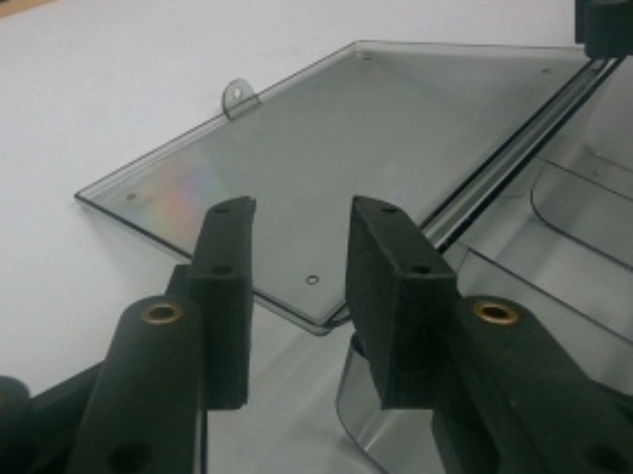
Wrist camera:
- 3D dist the lid at (355, 125) to the spot at (3, 154): 6 in
- real distance the spot at (549, 172) to the spot at (239, 319): 7 in
- camera-to-spot at (3, 154) distance: 8 in
- distance camera to the lid at (355, 125): 9 in
